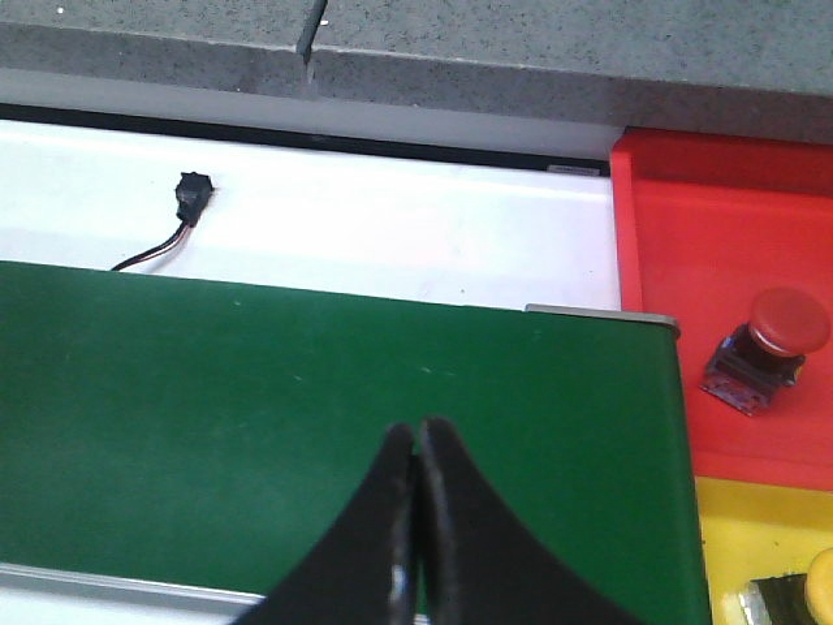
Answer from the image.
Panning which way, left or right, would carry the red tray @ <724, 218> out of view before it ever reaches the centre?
Left.
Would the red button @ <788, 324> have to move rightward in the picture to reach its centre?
No.
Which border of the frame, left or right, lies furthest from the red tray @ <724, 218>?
Left.
